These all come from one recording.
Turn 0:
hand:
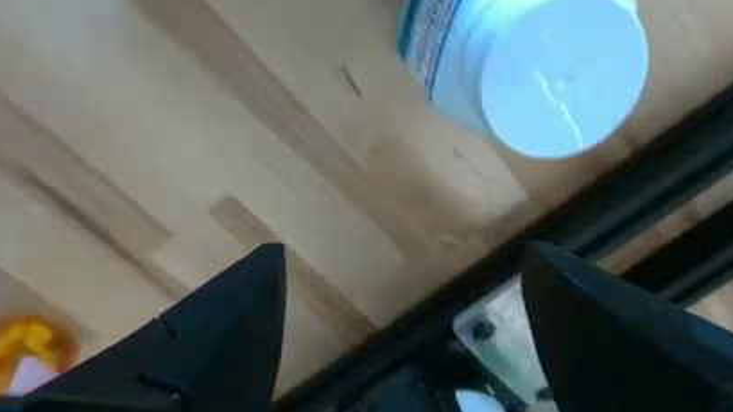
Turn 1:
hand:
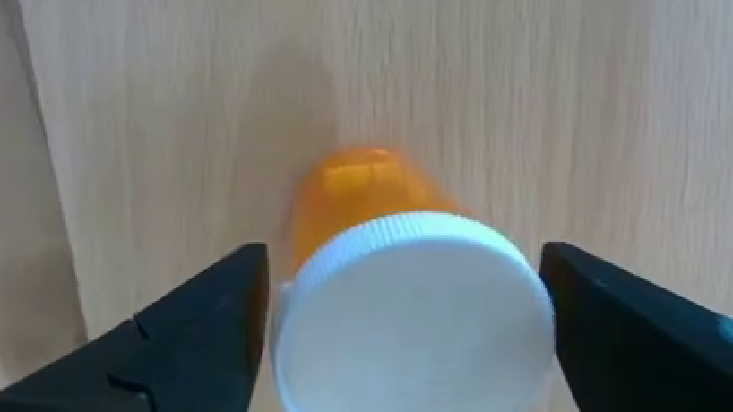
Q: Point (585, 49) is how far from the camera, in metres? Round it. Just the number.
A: 0.15
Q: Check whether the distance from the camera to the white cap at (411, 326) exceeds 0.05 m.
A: yes
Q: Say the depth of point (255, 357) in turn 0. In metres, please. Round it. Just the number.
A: 0.08
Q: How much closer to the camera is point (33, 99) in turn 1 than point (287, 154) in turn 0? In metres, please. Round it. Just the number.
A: 0.06
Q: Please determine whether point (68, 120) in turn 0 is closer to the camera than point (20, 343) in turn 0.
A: yes
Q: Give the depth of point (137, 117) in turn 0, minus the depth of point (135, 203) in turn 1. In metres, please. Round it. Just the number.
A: 0.07
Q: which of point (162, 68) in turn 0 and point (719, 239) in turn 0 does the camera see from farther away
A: point (719, 239) in turn 0
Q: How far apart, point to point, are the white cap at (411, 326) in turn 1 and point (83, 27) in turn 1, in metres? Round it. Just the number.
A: 0.11
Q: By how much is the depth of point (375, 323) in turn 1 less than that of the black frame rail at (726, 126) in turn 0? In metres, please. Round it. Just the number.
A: 0.15
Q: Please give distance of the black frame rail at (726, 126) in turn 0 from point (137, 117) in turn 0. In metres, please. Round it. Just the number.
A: 0.24
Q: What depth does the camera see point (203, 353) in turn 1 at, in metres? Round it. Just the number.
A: 0.07
